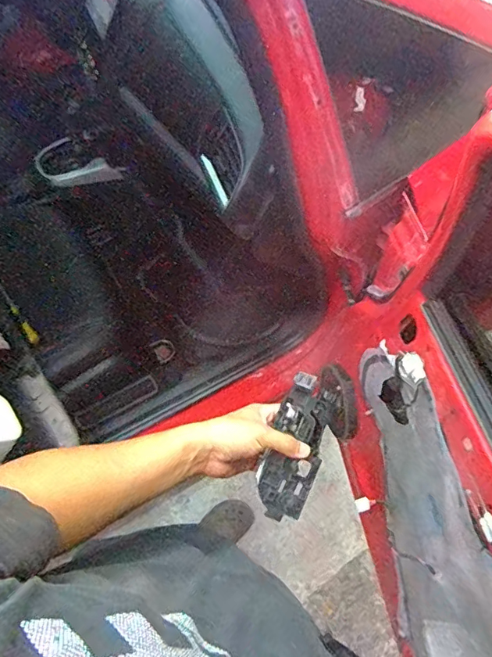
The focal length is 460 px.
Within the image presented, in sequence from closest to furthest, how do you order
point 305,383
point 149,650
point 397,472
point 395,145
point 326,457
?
point 149,650
point 305,383
point 395,145
point 397,472
point 326,457

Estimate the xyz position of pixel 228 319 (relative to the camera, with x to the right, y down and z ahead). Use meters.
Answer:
(-0.050, -0.025, 1.302)

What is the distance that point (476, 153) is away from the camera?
359 millimetres

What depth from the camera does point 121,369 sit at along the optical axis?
1.174 metres

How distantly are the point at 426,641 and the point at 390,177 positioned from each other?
77.5 cm

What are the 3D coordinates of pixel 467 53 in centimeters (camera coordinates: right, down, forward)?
(29.3, -36.4, 61.0)

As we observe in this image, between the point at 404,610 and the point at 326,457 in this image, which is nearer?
the point at 404,610

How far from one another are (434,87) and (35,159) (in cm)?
88.8

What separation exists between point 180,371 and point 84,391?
0.269 meters

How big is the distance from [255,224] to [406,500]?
1.794ft

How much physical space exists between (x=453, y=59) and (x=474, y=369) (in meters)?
0.415

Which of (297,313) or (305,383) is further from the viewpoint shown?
(297,313)

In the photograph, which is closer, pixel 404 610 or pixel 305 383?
pixel 305 383

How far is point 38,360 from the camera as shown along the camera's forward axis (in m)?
1.032

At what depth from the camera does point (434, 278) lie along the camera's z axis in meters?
0.631

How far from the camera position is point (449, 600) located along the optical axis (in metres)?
0.699

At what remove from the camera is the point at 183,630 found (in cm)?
30.6

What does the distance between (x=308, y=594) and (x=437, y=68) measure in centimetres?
131.9

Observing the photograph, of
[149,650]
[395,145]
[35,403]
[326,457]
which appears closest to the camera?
[149,650]

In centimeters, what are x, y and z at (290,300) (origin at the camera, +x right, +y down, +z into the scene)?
(12.3, -7.6, 126.4)

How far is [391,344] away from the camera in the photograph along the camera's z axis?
746 millimetres

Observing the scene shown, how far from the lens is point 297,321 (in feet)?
4.165

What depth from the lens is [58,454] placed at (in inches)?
18.40
